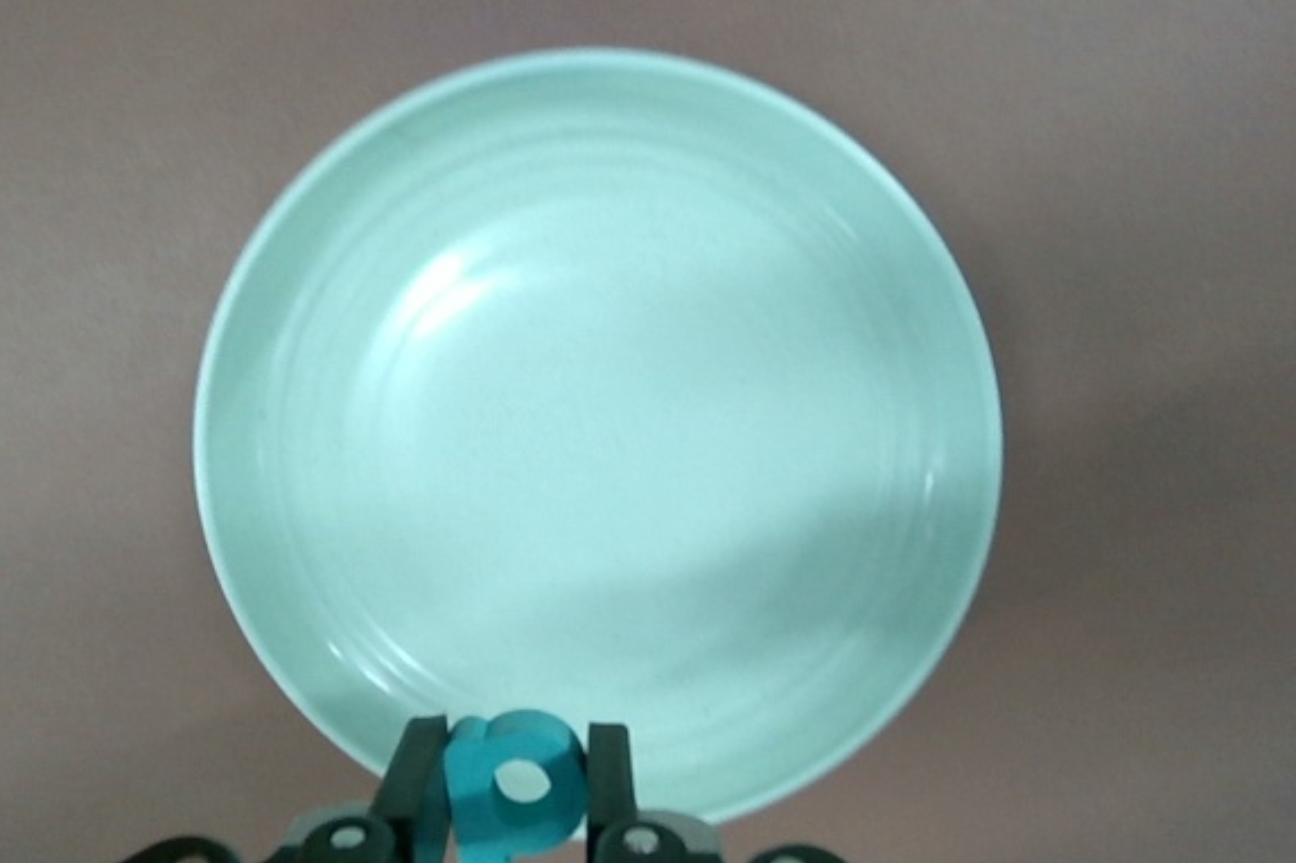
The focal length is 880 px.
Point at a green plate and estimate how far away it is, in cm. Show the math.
Position in the image: (601, 407)
Endpoints: (201, 365), (998, 483)
Span in the image = sqrt((998 - 201)^2 + (483 - 365)^2) = 806 px
True span ≈ 19.6 cm
Depth = focal length * true span / span in the image = 880 * 19.6 / 806 = 21.4 cm
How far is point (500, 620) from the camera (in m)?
0.246
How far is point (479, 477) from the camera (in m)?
0.238
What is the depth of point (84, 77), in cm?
22.4
